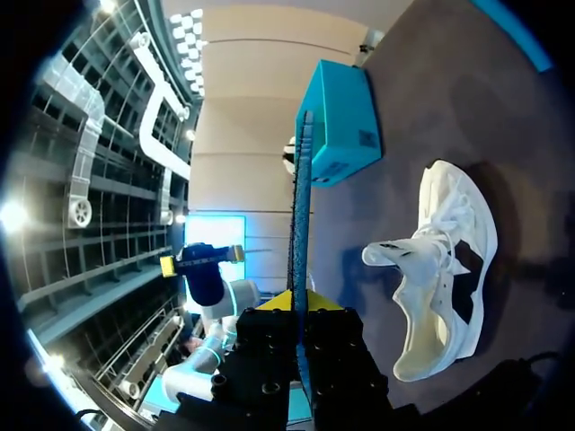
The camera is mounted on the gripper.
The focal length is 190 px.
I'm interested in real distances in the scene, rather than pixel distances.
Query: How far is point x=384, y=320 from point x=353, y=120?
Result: 0.465 m
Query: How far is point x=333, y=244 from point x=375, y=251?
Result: 0.538 m
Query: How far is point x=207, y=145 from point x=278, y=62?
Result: 1.223 m
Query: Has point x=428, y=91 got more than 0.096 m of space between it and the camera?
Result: Yep
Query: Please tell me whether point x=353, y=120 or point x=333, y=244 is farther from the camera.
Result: Point x=333, y=244
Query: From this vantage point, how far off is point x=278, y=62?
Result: 1.496 m
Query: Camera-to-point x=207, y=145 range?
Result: 1.837 m
